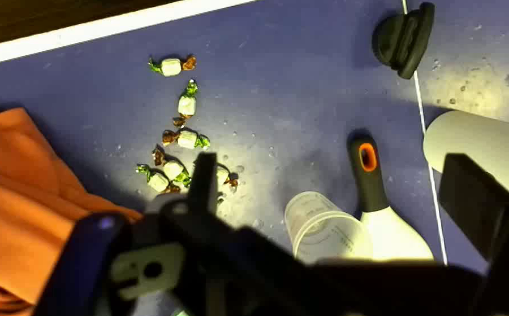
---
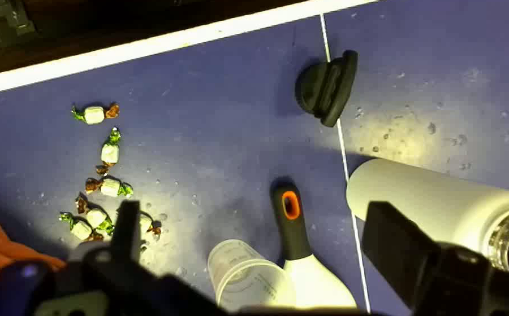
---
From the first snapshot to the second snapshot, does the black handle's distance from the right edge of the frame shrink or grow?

Grow

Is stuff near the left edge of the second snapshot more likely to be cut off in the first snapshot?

No

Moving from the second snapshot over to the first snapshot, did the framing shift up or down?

Down

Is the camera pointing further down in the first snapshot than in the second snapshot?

Yes

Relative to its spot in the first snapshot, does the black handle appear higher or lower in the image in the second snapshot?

Lower

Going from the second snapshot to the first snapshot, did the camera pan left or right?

Left

